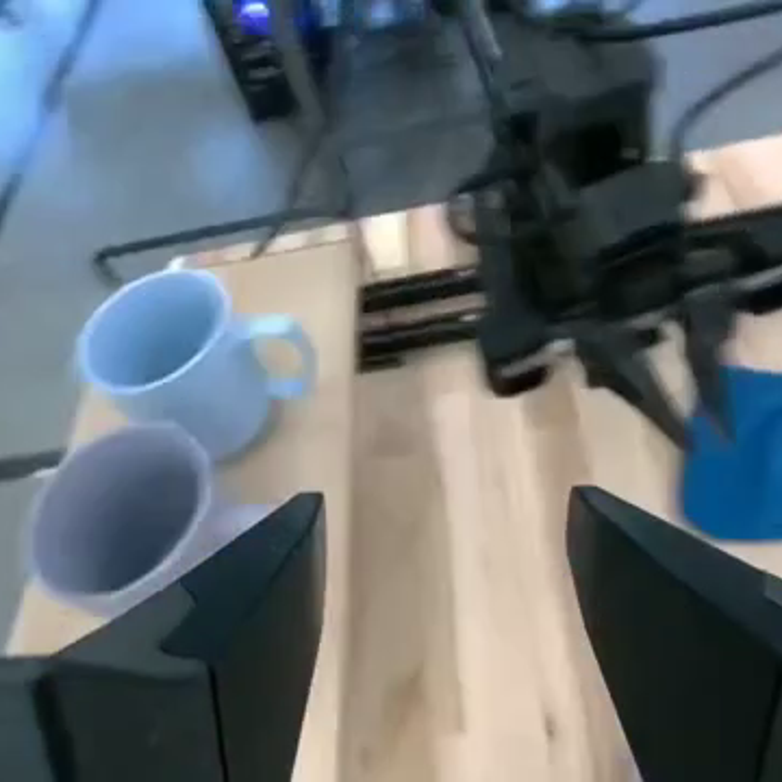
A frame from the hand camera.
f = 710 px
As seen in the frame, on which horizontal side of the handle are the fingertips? right
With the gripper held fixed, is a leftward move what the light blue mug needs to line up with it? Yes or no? no
